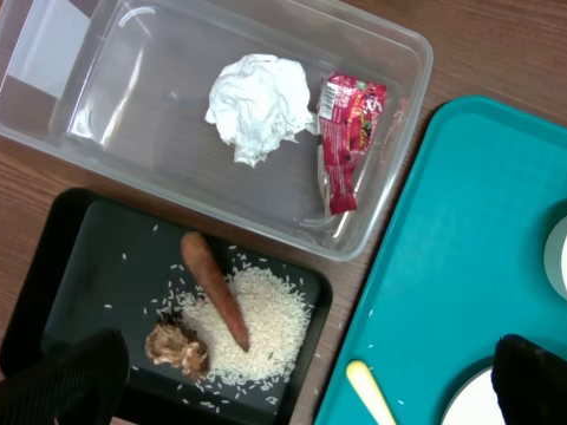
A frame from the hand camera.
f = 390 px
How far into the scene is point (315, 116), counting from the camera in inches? 14.4
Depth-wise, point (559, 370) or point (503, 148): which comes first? point (559, 370)
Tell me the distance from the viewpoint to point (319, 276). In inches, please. 15.2
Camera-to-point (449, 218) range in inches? 15.0
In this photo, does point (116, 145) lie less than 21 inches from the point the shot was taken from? yep
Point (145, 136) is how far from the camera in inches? 15.6
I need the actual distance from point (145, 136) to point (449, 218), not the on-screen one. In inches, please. 12.6
